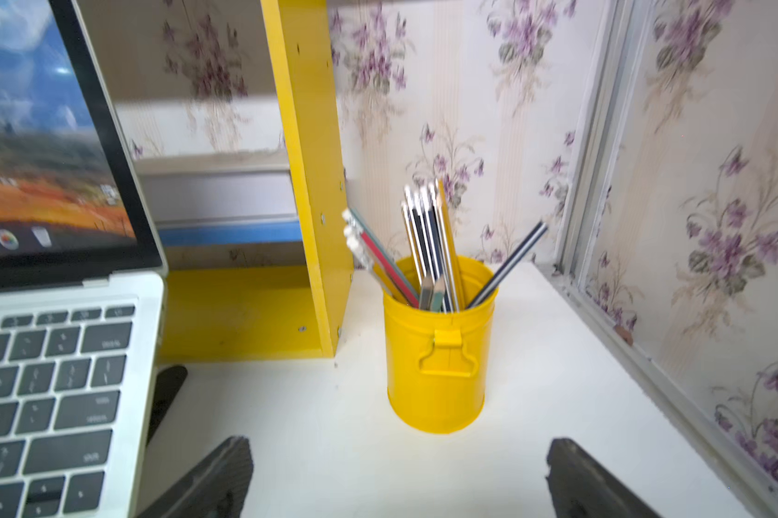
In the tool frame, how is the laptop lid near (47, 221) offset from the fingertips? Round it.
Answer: The gripper should go 20 centimeters to the left, 3 centimeters up and 11 centimeters forward.
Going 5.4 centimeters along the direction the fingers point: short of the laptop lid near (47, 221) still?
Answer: Yep.
